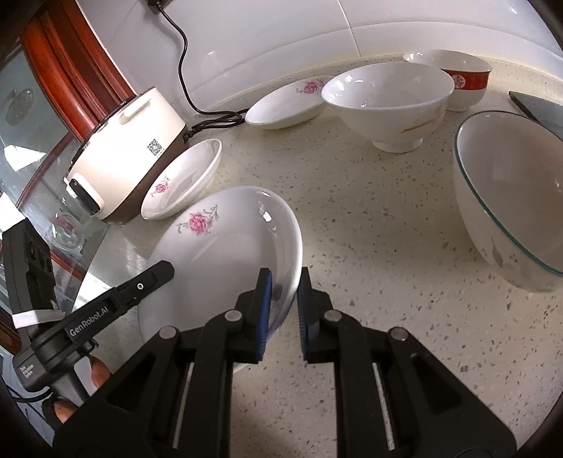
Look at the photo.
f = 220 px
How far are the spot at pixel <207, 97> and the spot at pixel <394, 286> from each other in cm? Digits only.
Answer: 48.4
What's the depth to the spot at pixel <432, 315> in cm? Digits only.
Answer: 8.4
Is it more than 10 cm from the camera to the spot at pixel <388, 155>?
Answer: Yes.
